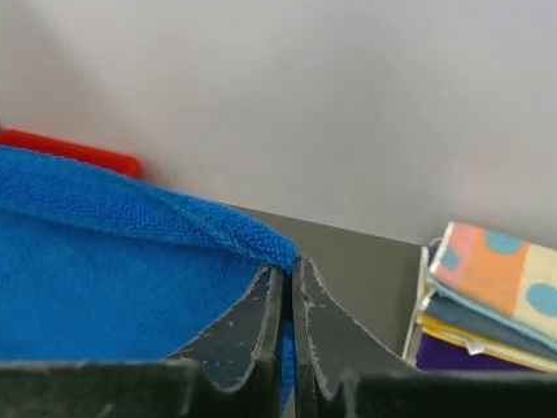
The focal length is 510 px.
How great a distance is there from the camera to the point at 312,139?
666 mm

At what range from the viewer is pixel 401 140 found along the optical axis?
614mm

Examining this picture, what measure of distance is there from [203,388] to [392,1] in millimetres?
519

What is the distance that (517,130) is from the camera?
1.789 ft

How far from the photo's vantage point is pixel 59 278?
201mm

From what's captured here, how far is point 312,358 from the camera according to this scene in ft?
0.258

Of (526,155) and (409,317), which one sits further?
(409,317)

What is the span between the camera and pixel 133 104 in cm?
74.2

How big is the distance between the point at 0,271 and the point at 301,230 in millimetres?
592

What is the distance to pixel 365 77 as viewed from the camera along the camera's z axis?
1.855 feet

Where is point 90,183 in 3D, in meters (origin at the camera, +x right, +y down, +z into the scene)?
(-0.061, -0.008, 0.169)

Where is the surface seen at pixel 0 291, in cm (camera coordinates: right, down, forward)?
(-11.4, 3.4, 21.4)

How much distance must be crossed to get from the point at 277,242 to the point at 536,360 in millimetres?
506

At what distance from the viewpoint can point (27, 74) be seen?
77.9 centimetres

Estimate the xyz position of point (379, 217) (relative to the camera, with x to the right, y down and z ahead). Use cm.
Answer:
(14.7, 1.2, 73.1)

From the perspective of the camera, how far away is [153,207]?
0.163 meters

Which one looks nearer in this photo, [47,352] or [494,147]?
[47,352]

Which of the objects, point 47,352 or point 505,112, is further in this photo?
point 505,112

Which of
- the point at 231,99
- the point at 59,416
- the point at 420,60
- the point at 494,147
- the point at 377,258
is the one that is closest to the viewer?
the point at 59,416

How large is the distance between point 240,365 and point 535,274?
0.593 metres

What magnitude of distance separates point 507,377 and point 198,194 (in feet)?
2.719

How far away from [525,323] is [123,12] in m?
0.588

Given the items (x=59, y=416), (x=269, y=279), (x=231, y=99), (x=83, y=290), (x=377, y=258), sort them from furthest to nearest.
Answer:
(x=377, y=258), (x=231, y=99), (x=83, y=290), (x=269, y=279), (x=59, y=416)
